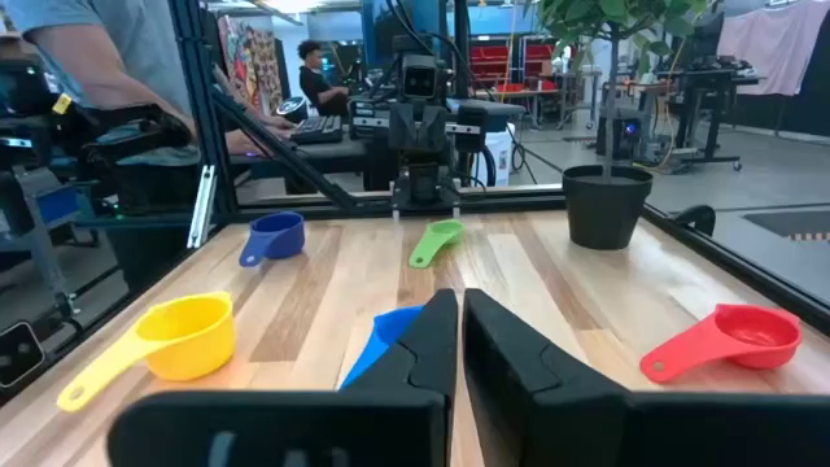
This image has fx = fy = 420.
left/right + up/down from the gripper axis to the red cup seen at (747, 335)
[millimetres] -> It's 278 millimetres to the right and 156 millimetres down.
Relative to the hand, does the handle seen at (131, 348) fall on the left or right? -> For the handle seen at (131, 348), it's left.
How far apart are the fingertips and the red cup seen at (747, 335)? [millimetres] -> Close to 387 millimetres.
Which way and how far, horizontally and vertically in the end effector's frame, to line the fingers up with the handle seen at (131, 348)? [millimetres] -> In gripper coordinates, pointing the fingers straight at the handle seen at (131, 348) calls for a shift of 243 millimetres to the left and 147 millimetres down.
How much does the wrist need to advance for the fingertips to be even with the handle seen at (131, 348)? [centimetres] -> The handle seen at (131, 348): 18.7 centimetres.
